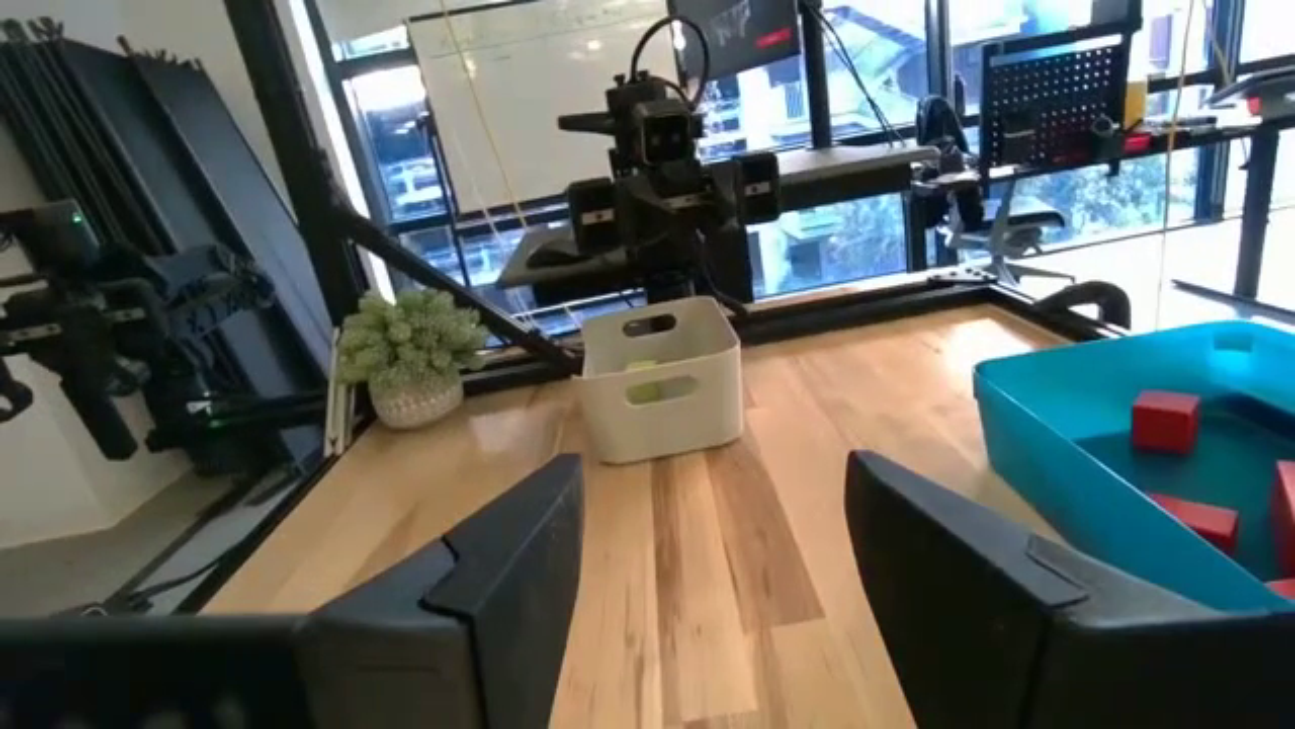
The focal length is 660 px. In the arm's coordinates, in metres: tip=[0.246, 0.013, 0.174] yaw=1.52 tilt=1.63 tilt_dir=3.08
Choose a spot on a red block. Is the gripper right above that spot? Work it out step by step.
Red block: at (1166, 412)
Going straight down, the gripper lands: below the image
Gap right in the image ~ 0.290 m
Gap up in the image ~ 0.284 m
Image right, in the arm's axes = (cos(yaw), sin(yaw)) = (cos(1.52), sin(1.52)) = (0.051, 0.999)
Image up, in the arm's axes = (-sin(yaw), cos(yaw)) = (-0.999, 0.051)
Move = gap right * image right + gap up * image up = 0.290 * (0.051, 0.999) + 0.284 * (-0.999, 0.051) = (-0.269, 0.304) m
New position = tip + move = (0.246, 0.013) + (-0.269, 0.304) = (-0.023, 0.317) m
Length of the move = sqrt((-0.269)**2 + 0.304**2) = 0.406 m
Lined up (within 0.02 m)? 0.406 >= 0.02, so no
